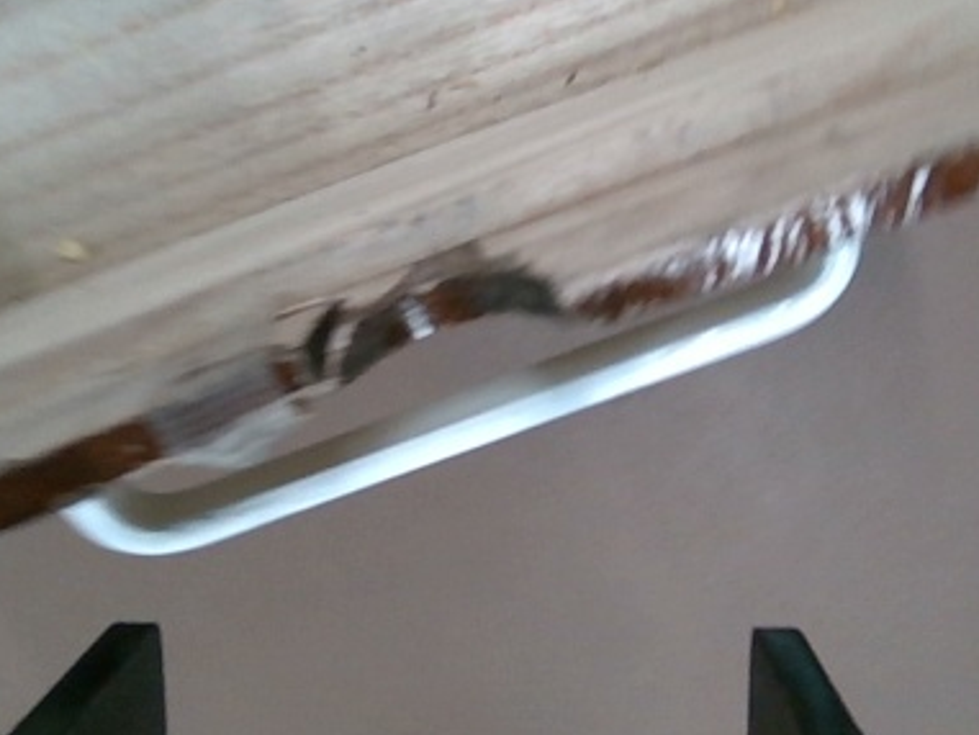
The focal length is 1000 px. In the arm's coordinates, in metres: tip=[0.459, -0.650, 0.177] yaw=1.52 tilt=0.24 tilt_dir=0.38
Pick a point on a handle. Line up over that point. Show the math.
Handle: at (484, 425)
Spot straight below the gripper: (431, 322)
Gap right in the picture ≈ 0.010 m
Gap up in the picture ≈ 0.015 m (measured in the arm's xy plane; from this camera angle, the point appears below the landing spot)
Picture right, in the arm's axes = (cos(yaw), sin(yaw)) = (cos(1.52), sin(1.52)) = (0.051, 0.999)
Picture up, in the arm's axes = (-sin(yaw), cos(yaw)) = (-0.999, 0.051)
Move = gap right × picture right + gap up × picture up = 0.010 × (0.051, 0.999) + 0.015 × (-0.999, 0.051) = (-0.014, 0.011) m
New position = tip + move = (0.459, -0.650) + (-0.014, 0.011) = (0.445, -0.639) m
Length of the move = √((-0.014)² + 0.011²) = 0.018 m
Lined up to begin with (within 0.02 m)? 0.018 < 0.02, so yes
